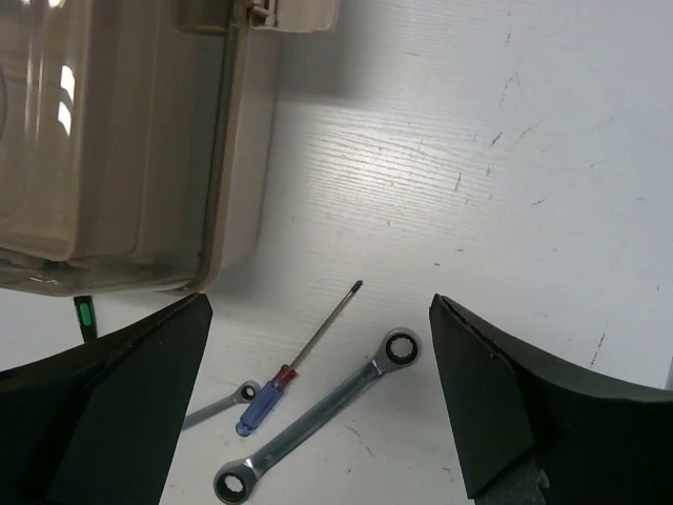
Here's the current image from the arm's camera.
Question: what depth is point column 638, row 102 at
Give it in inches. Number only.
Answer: 12.3

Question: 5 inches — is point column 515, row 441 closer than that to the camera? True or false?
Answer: True.

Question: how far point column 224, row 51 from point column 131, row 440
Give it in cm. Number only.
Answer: 22.1

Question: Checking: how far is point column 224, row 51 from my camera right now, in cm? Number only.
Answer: 24.1

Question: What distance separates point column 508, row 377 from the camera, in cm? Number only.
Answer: 8.4

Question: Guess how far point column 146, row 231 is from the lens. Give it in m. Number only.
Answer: 0.215

